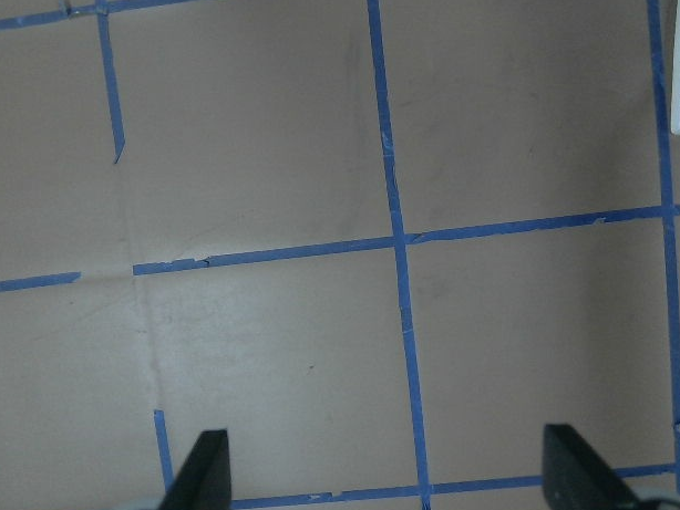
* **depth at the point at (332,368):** 0.485 m
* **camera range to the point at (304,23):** 0.455 m
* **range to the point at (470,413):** 0.482 m
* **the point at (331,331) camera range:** 0.482 m
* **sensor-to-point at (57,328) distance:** 0.498 m
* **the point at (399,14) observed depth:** 0.449 m
